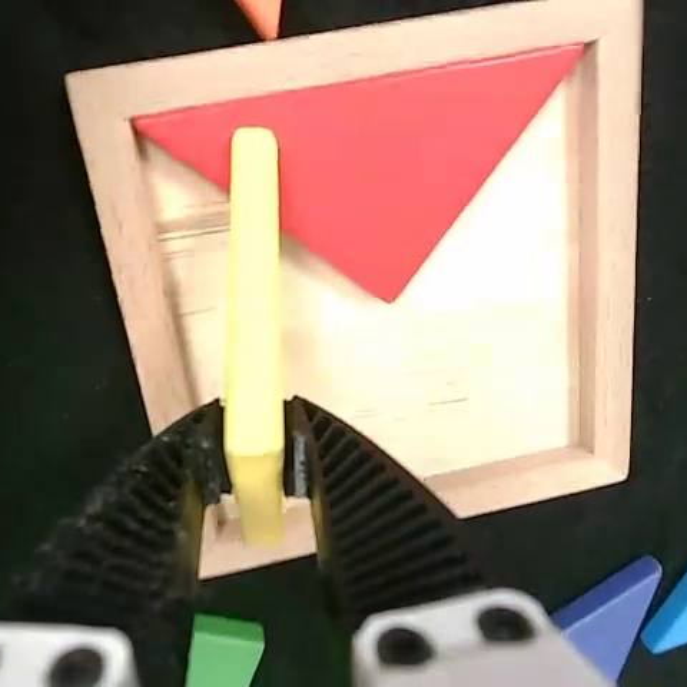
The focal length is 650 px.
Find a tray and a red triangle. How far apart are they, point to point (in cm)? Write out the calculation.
Tray: pixel (116, 244), depth: about 14.2 cm
Red triangle: pixel (381, 159), depth: about 14.4 cm
Gap across the image: about 6.1 cm
Depth gap = 14.4 - 14.2 = 0.2 cm
Total distance = sqrt(gap across the image^2 + depth gap^2) = sqrt(6.1^2 + 0.2^2) = 6.1 cm
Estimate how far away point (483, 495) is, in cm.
18.1
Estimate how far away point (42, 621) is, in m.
0.079
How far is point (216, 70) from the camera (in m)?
0.134
